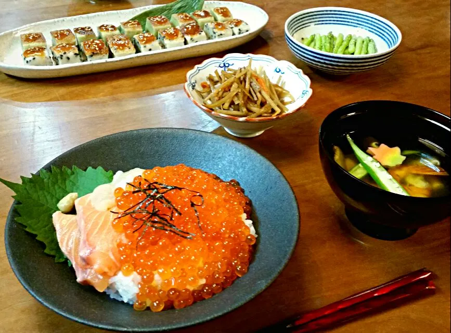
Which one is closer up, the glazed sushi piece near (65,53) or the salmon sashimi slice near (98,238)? the salmon sashimi slice
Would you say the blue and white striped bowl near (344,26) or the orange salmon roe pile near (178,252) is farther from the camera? the blue and white striped bowl
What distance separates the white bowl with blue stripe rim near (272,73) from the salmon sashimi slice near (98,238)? 27.8 cm
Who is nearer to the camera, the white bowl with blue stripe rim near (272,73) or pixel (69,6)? the white bowl with blue stripe rim near (272,73)
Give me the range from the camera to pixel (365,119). 52.1 cm
